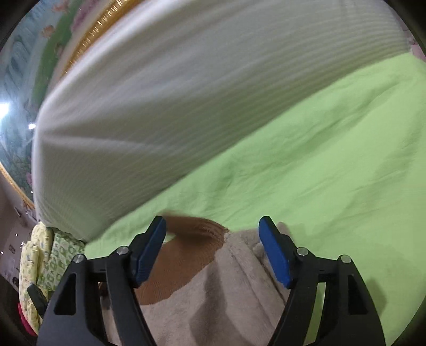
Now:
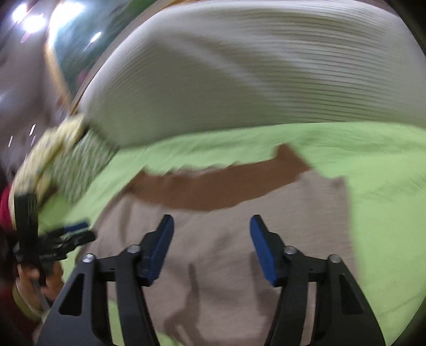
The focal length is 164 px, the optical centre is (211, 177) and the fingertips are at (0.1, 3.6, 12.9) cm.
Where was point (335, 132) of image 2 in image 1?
[257, 149]
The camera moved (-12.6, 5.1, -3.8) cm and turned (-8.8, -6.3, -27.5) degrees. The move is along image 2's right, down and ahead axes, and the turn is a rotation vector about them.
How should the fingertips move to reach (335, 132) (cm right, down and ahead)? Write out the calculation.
Match in image 1: (257, 149)
Lens distortion: too large to triangulate
Estimated depth ≈ 22.4 cm
Right of the camera ≈ 22.2 cm
Down from the camera ≈ -8.0 cm
From the fingertips = (right, down, depth) - fingertips = (22.2, -8.0, 22.4) - (0.1, 3.6, 12.9) = (22.1, -11.6, 9.5) cm
Between the fingers? no
